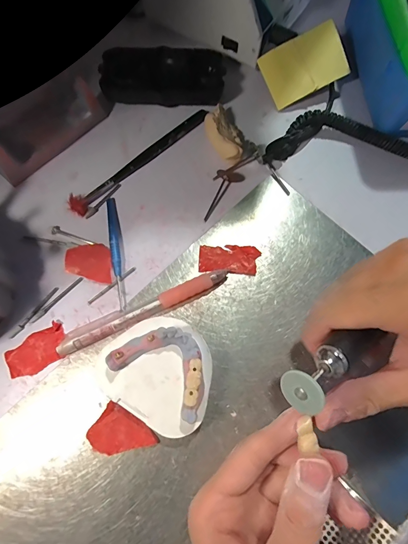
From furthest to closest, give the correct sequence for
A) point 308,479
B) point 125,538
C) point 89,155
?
point 89,155, point 125,538, point 308,479

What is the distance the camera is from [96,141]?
299mm

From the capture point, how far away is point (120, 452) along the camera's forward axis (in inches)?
8.62

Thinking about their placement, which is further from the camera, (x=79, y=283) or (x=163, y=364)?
(x=79, y=283)

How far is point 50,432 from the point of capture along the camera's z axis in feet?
0.733

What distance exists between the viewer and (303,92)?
1.009ft

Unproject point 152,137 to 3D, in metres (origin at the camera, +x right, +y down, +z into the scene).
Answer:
(-0.048, -0.123, 0.300)

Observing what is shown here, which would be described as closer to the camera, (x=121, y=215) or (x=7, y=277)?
(x=7, y=277)

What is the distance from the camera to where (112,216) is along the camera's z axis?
271mm

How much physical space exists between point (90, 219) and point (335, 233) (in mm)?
206

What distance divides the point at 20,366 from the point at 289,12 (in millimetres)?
401

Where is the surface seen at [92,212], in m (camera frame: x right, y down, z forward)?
(-0.093, -0.050, 0.275)

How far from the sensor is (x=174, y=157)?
11.61 inches

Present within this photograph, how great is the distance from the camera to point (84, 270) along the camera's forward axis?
0.259 meters

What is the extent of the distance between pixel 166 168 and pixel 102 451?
22.7cm

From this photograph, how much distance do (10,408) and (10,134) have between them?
0.227m

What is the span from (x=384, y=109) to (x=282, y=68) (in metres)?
0.100

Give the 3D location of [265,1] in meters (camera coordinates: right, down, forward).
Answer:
(0.054, -0.238, 0.288)

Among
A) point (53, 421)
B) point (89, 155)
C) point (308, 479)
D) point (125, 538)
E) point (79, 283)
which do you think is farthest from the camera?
point (89, 155)

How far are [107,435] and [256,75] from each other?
1.122ft

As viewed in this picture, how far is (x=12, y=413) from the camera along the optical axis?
0.227 m

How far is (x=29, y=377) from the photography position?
0.235m

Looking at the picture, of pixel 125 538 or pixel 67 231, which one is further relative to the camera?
pixel 67 231
